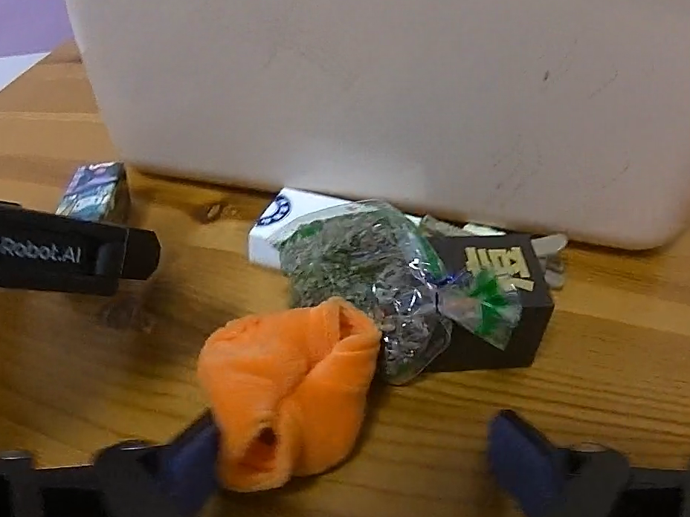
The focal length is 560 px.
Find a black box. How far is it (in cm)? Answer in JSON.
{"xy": [508, 284], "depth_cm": 16.7}
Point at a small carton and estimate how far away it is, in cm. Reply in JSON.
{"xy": [95, 191], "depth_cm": 21.1}
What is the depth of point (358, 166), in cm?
20.9
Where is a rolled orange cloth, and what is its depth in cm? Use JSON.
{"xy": [286, 388], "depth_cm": 14.0}
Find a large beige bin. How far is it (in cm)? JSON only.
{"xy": [405, 85], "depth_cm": 17.6}
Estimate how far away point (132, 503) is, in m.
0.074
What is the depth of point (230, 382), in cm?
13.6
